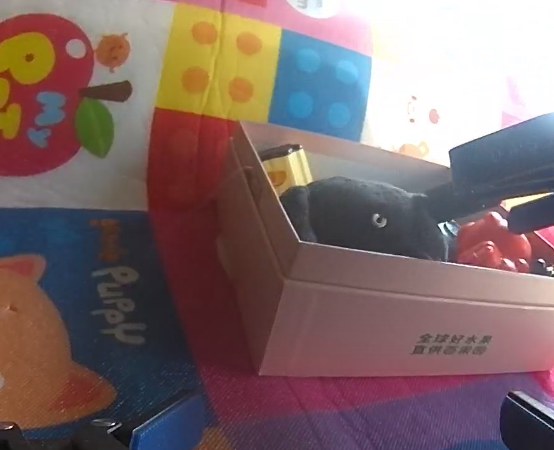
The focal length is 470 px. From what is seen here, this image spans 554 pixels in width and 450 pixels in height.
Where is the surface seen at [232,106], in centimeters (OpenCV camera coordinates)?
(-3.9, -9.9, 38.5)

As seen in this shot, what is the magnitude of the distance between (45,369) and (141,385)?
4.3 cm

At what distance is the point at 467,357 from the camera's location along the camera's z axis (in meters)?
0.226

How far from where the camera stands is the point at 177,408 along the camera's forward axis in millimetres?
118

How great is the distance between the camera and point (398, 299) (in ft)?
0.645

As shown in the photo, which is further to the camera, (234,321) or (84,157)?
(84,157)

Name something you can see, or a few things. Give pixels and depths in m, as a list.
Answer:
- pale pink rectangular cardboard box [411,332]: 0.208 m

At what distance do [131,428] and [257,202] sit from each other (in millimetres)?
155

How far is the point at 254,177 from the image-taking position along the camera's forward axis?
0.257m

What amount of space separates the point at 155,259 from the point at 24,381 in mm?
121

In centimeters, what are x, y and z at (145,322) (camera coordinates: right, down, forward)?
(-6.5, 4.6, 21.8)

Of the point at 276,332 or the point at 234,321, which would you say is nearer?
the point at 276,332

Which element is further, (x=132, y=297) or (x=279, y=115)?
(x=279, y=115)

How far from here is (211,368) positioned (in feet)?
0.659

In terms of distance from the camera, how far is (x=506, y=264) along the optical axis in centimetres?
25.8

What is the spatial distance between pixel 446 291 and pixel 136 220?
8.13 inches

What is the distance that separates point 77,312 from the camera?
21.0cm

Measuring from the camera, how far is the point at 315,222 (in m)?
0.215
